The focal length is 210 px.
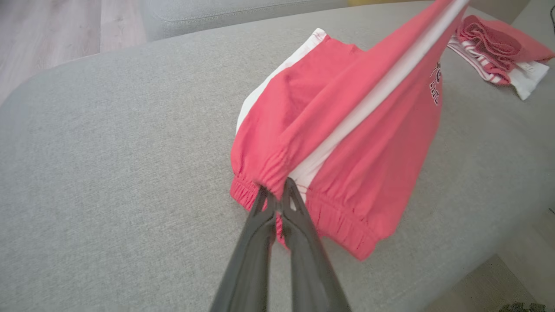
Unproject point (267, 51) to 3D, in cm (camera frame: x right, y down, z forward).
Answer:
(-1.5, -17.3, 32.0)

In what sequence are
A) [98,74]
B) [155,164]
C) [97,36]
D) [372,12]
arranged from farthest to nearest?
[97,36] → [372,12] → [98,74] → [155,164]

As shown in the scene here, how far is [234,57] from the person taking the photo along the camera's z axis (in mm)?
311

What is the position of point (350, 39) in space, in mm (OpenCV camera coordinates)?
(120, -210, 348)

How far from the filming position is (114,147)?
22.2 cm

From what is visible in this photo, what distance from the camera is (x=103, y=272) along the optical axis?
0.165m

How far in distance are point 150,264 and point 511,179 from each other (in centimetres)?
40.7

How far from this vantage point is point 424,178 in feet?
0.748

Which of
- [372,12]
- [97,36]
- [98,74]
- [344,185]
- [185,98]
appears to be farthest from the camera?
[97,36]

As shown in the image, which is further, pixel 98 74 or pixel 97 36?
pixel 97 36

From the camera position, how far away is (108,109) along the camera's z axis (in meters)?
0.252

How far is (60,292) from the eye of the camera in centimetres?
15.6

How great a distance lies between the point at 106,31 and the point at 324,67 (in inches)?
53.75

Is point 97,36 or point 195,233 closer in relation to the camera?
point 195,233

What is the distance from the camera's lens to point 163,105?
0.255 m

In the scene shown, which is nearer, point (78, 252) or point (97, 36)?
point (78, 252)

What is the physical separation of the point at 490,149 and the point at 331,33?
0.956ft

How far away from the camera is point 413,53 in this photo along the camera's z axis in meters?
0.135

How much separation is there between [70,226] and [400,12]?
638 millimetres

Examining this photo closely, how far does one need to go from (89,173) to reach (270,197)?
0.719 feet

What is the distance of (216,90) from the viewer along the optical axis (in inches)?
10.61

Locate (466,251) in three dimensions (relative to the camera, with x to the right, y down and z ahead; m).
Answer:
(0.200, 0.091, 0.216)

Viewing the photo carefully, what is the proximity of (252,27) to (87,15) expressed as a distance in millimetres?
1464
